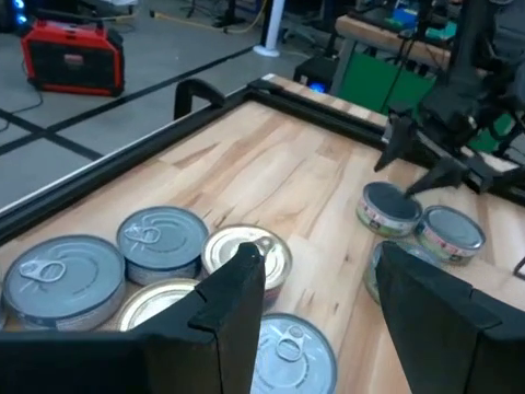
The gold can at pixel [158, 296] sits 8.5 inches from the gripper's fingertips.
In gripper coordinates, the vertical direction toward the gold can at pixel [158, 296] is down.
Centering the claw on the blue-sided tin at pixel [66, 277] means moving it 7.6 inches to the left and 4.0 inches down.
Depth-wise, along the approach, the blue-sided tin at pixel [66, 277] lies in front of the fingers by 6.0 inches.
